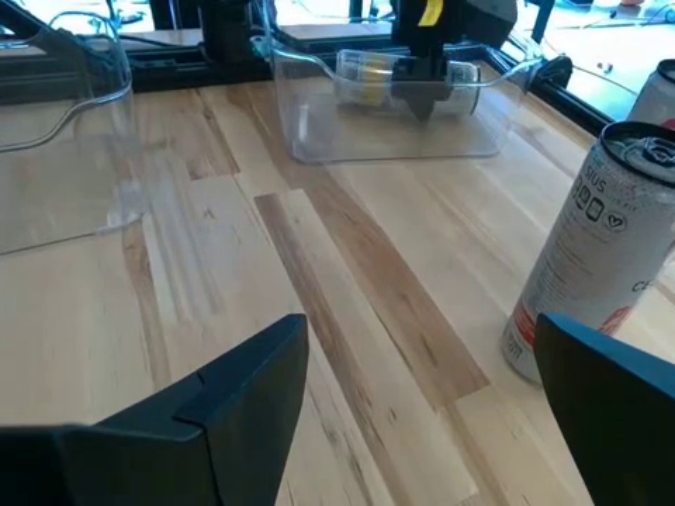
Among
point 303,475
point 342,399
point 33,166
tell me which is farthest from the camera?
point 33,166

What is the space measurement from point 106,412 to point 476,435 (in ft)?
0.673

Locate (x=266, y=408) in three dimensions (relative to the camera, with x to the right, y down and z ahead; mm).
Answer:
(-12, 27, 79)

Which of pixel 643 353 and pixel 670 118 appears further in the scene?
pixel 670 118

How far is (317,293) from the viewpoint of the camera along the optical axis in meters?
0.327

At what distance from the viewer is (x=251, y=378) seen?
74mm

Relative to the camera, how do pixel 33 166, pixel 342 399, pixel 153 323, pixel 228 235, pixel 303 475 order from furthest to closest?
pixel 33 166 > pixel 228 235 > pixel 153 323 > pixel 342 399 > pixel 303 475

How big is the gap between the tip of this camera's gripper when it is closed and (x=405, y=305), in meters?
0.216

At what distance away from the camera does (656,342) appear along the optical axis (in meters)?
0.303

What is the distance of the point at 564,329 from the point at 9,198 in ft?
1.405

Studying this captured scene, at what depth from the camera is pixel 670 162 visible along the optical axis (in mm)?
186

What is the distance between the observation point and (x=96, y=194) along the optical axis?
395 millimetres

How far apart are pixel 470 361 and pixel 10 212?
36.1 centimetres

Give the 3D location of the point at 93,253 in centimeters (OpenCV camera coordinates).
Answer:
(-17.4, 0.1, 34.6)

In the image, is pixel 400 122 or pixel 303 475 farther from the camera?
pixel 400 122

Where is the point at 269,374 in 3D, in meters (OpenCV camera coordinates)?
(-0.012, 0.021, 0.080)

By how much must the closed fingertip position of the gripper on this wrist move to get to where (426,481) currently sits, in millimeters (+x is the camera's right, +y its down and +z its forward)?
(25, 102, 128)

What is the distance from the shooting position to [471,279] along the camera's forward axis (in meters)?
0.343

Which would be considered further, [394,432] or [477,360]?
[477,360]

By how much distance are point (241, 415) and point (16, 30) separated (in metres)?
0.519

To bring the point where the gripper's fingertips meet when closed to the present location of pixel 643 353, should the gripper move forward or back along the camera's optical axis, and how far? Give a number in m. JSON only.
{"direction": "back", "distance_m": 0.031}

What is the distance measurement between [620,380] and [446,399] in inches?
8.37

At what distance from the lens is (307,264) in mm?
347

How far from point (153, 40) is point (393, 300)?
0.512m

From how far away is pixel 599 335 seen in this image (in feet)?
0.285

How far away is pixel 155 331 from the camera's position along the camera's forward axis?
0.983ft

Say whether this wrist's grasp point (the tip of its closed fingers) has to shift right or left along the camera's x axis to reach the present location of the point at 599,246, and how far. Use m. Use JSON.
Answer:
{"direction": "right", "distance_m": 0.100}
